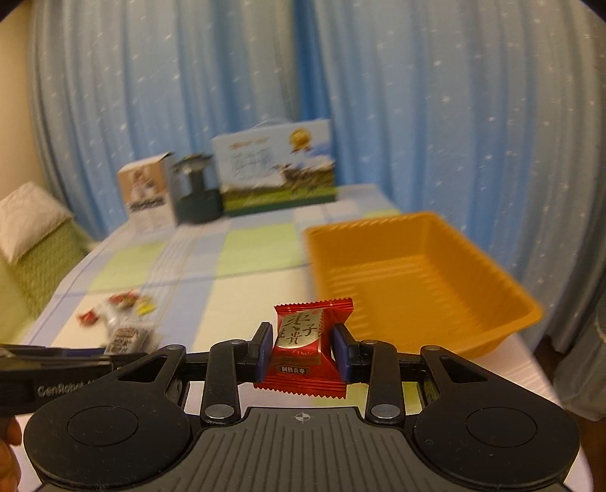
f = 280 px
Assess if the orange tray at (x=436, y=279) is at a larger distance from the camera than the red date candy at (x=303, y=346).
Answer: Yes.
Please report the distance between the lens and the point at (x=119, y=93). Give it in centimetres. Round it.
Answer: 81 centimetres.
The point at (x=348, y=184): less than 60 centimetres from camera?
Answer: No.
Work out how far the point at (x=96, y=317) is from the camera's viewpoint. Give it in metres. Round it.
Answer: 0.38 metres.
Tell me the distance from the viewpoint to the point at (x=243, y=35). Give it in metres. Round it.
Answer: 0.60 metres.
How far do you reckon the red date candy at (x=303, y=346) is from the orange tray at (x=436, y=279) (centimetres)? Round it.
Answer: 32 centimetres.
